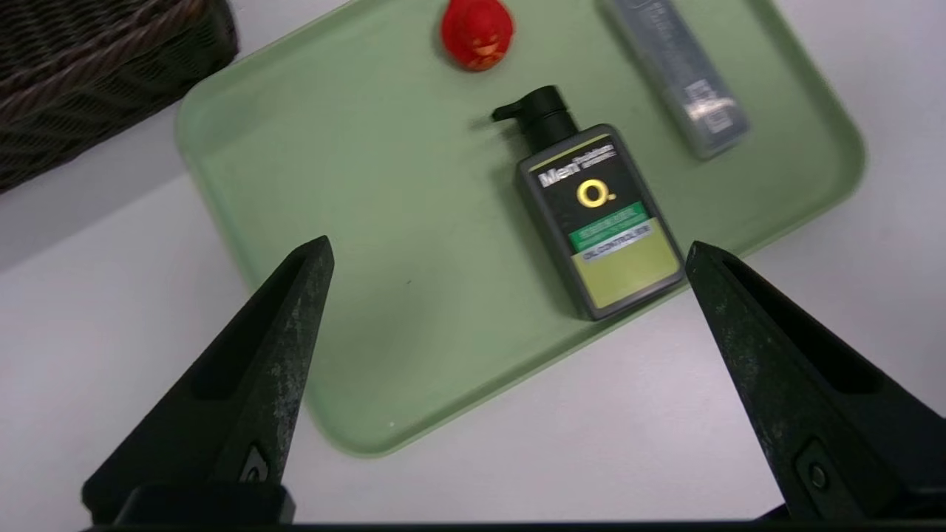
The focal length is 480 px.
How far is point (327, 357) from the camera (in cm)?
30.1
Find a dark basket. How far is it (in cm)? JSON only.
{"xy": [82, 81], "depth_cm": 22.4}
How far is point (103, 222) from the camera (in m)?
0.32
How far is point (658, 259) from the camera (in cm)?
26.5
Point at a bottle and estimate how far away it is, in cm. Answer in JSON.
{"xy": [599, 215], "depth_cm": 26.7}
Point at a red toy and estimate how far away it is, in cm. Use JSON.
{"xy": [477, 32], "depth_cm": 28.0}
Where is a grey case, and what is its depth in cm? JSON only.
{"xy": [675, 81], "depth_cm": 29.5}
